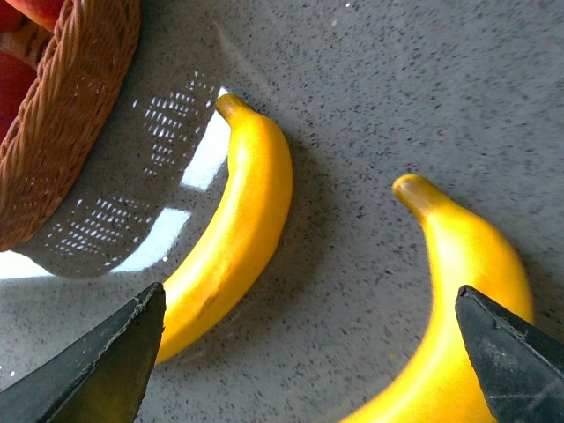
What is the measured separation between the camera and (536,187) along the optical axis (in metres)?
0.175

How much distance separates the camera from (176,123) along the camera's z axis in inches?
10.03

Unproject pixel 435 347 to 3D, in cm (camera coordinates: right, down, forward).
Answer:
(6.7, 5.8, 15.3)

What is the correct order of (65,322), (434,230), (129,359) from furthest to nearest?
1. (65,322)
2. (434,230)
3. (129,359)

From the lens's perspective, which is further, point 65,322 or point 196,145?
point 65,322

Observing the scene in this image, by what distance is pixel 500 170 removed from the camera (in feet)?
0.595

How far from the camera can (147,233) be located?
252 mm

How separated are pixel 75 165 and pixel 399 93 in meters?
0.240

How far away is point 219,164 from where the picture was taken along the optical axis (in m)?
0.238

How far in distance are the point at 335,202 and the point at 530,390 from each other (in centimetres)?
14.2

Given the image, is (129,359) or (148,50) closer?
(129,359)

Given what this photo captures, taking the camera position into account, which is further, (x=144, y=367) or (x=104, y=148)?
(x=104, y=148)

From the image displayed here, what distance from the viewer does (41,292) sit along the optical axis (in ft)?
0.928

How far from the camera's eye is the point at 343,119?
8.35 inches

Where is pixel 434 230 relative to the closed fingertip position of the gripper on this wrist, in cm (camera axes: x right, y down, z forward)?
(6.4, -1.5, 6.5)

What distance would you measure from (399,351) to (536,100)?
14.9 centimetres

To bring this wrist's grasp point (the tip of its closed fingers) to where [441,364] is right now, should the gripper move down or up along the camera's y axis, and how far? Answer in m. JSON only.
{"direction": "down", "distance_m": 0.042}

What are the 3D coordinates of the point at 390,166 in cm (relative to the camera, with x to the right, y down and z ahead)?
(6.2, -2.8, 19.9)

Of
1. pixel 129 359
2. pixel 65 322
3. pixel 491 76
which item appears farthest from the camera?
pixel 65 322

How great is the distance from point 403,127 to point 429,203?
0.177 ft

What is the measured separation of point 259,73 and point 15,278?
0.266m

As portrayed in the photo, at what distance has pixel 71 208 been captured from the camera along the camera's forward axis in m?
0.281

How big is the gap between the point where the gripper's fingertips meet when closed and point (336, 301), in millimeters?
105

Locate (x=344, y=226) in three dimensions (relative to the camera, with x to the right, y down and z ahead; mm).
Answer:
(36, 7, 203)

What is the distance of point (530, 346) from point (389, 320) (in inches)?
4.67

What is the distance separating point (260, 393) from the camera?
0.208 metres

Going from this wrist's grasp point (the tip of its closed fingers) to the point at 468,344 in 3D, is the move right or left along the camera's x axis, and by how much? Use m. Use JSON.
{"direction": "right", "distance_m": 0.043}
